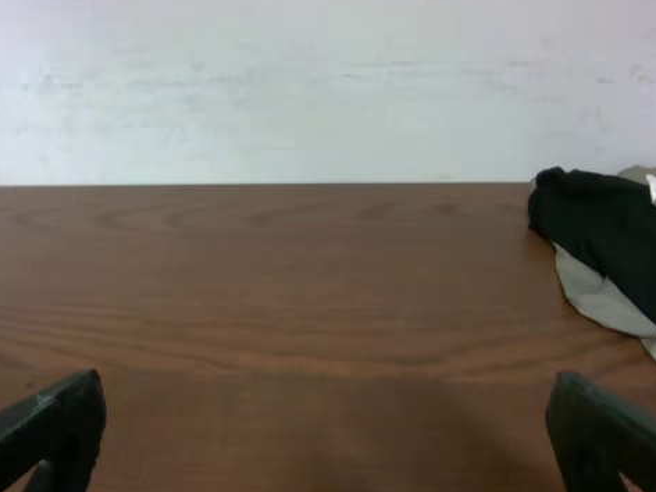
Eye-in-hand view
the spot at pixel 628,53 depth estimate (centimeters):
50.2
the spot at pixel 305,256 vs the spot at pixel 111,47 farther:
spot at pixel 111,47
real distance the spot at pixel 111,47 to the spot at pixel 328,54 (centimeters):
26.3
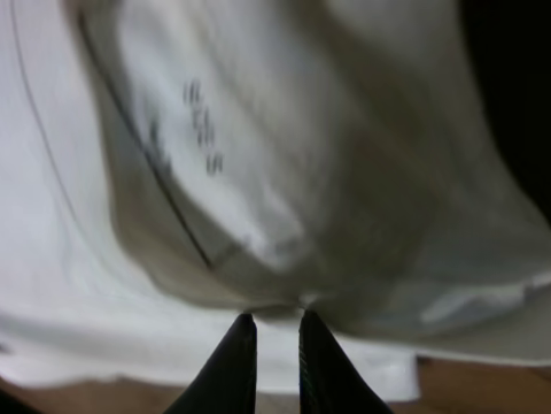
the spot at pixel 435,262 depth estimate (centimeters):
10.7
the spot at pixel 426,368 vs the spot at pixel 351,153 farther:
spot at pixel 426,368
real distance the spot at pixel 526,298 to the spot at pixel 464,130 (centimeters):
5.5
